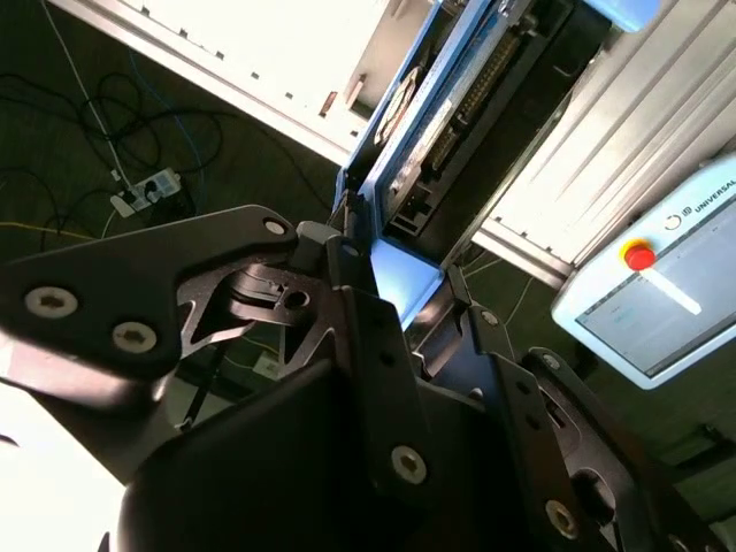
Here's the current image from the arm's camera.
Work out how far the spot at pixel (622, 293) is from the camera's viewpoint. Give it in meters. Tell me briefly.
The spot at pixel (622, 293) sits 0.553 meters from the camera.
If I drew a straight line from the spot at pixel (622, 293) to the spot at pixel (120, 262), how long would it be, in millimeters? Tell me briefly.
distance from the spot at pixel (622, 293) to the spot at pixel (120, 262) is roughly 596 millimeters
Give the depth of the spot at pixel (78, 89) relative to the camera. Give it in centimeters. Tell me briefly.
The spot at pixel (78, 89) is at a depth of 127.8 centimeters.
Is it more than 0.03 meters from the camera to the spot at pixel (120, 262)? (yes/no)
yes
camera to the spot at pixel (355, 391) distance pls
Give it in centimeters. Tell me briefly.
The spot at pixel (355, 391) sits 7.4 centimeters from the camera.
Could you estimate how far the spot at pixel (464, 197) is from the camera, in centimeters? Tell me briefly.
The spot at pixel (464, 197) sits 13.2 centimeters from the camera.
